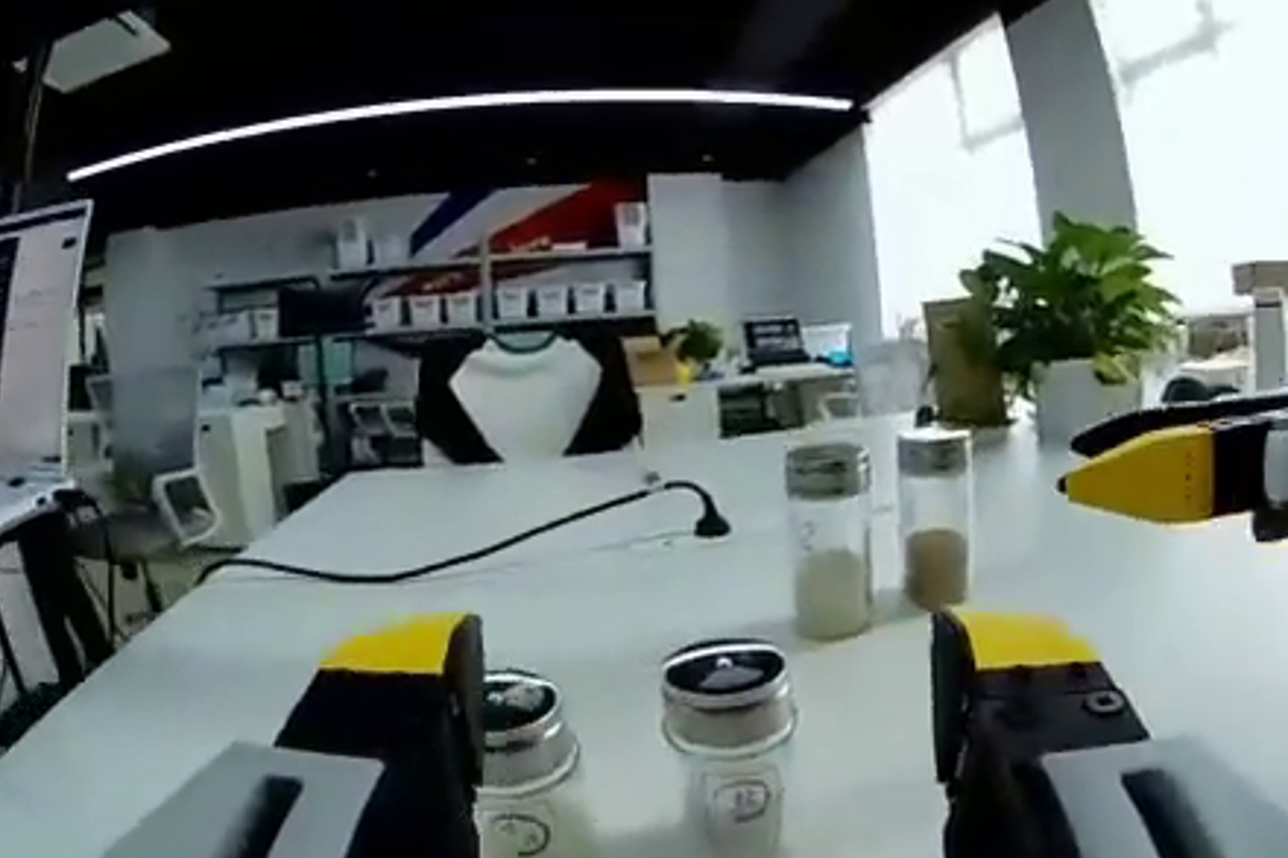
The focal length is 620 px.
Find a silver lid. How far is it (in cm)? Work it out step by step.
Position in the image: (826, 469)
Opposite edges: (785, 469), (867, 469)
Span in pixels = 867 - 785 = 82 px
True span: about 5.1 cm
Depth = focal length * true span / span in pixels = 620 * 5.1 / 82 = 38.6 cm
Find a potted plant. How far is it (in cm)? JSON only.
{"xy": [1075, 311], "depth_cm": 82.1}
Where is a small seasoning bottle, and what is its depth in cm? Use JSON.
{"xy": [932, 455], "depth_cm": 38.7}
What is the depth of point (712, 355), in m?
3.37
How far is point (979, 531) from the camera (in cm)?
53.1
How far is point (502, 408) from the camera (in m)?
1.21
